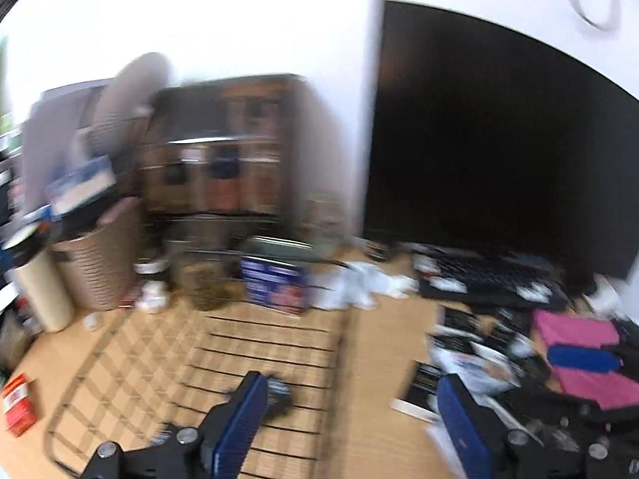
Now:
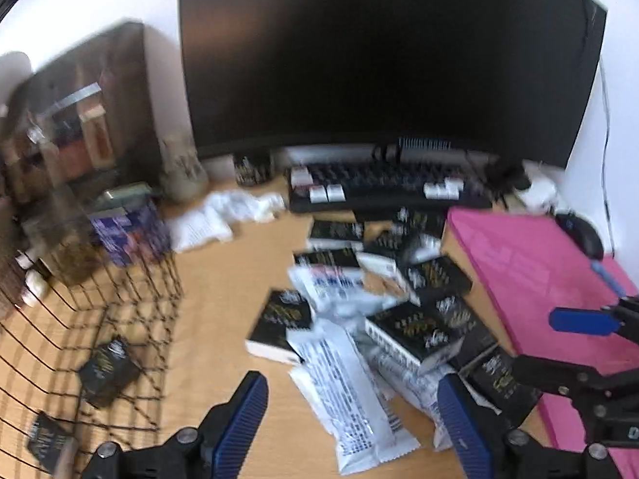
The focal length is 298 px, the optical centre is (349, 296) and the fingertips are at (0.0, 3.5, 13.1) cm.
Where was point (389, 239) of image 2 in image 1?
[499, 334]
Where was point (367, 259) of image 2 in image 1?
[482, 348]
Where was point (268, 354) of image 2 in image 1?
[411, 411]
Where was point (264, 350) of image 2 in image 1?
[410, 408]
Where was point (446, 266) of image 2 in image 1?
[538, 363]
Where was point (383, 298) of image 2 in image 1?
[499, 382]
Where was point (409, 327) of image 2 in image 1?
[518, 405]
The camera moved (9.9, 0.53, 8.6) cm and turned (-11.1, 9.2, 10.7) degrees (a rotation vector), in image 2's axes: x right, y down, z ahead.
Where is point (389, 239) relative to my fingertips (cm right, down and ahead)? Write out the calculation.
Same point in image 1: (499, 334)
Lens distortion: too large to triangulate
Depth ≈ 31.3 cm
Right of the camera ≈ 4.3 cm
Down from the camera ≈ -6.2 cm
From the fingertips = (right, down, depth) − fingertips = (4.3, -6.2, 31.3) − (0.0, 3.5, 13.1) = (4.3, -9.7, 18.2) cm
Would closing now pinch that exact spot? no
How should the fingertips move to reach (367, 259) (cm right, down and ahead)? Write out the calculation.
Same point in image 1: (482, 348)
Lens distortion: too large to triangulate
Depth ≈ 29.9 cm
Right of the camera = (x − centre x) × depth ÷ focal length = (367 − 349) × 29.9 ÷ 298 = 1.8 cm
Down from the camera = (y − centre y) × depth ÷ focal length = (259 − 296) × 29.9 ÷ 298 = -3.7 cm
From the fingertips = (right, down, depth) − fingertips = (1.8, -3.7, 29.9) − (0.0, 3.5, 13.1) = (1.8, -7.2, 16.8) cm
Would closing now pinch that exact spot? no
